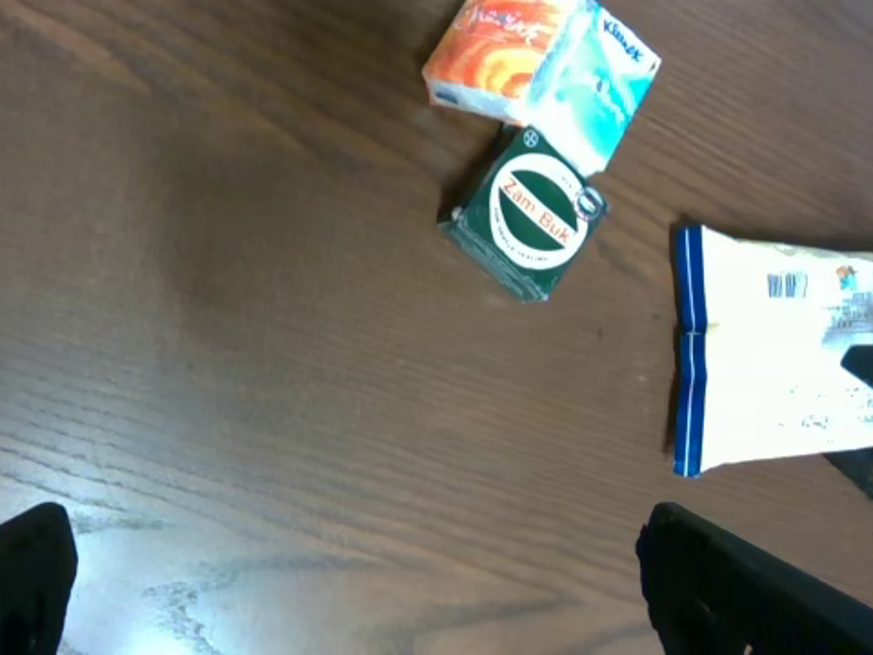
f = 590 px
> Does the packet at column 781, row 302 lie left or right of the jaws?
right
> Teleop check — nudging the hand 6 inches forward, would it still be short of the dark green box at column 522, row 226?
yep
> How far must I push the gripper forward so the fingertips line up with the packet at column 781, row 302, in inches?
9.7
